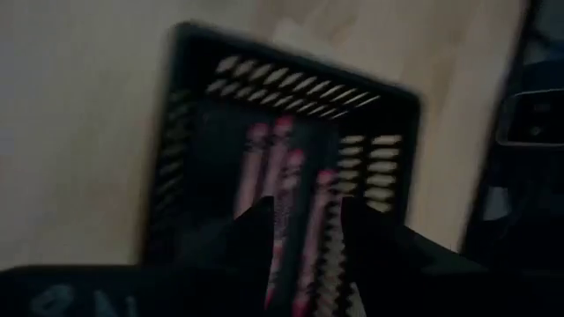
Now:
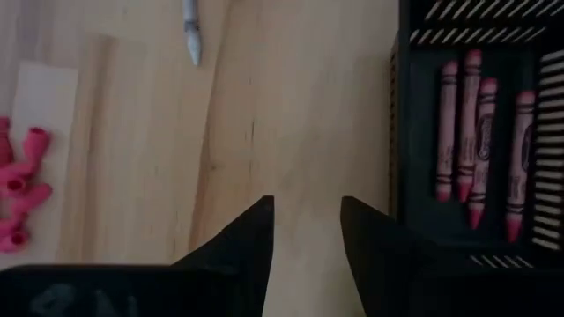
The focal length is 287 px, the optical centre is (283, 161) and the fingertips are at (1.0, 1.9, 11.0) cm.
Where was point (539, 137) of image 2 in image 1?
[331, 218]
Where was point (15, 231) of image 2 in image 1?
out of view
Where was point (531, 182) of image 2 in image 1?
[319, 264]
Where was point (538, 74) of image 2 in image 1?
[338, 155]
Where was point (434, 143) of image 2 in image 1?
[227, 219]
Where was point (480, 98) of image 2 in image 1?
[285, 169]
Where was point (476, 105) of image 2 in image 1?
[280, 175]
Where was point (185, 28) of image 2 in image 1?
out of view
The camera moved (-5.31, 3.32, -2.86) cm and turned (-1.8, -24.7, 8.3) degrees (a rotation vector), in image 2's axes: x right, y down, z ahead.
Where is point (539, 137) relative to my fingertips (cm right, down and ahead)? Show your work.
Match in image 1: (331, 218)
Lens distortion: small
With the camera's turn undone = (331, 218) rotated by (1.8, 24.7, -8.3) degrees = (486, 200)
Disparity in y = 200 − 137 = 63 px
Pixels from centre = 200 − 161 = 39 px
Depth = (focal length × move down − pixels from centre × move ahead) / disparity = (287 × 3.32 − 39 × (-2.86)) / 63 = (952.84 − (-111.54)) / 63 = 1064.38 / 63 = 16.9 cm
Right of the camera ≈ 15.3 cm
Down from the camera ≈ -1.4 cm
From the fingertips = (right, down, depth) − fingertips = (15.3, -1.4, 16.9) − (1.0, 1.9, 11.0) = (14.3, -3.3, 5.9) cm
Would closing now pinch that exact spot? no
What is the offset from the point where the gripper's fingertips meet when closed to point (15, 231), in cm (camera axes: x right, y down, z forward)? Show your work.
Match in image 1: out of view, so can't triangulate
Depth ≈ 19.2 cm
Right of the camera ≈ -18.2 cm
Down from the camera ≈ 4.8 cm
From the fingertips = (right, down, depth) − fingertips = (-18.2, 4.8, 19.2) − (1.0, 1.9, 11.0) = (-19.2, 2.9, 8.2) cm
Would closing now pinch that exact spot? no
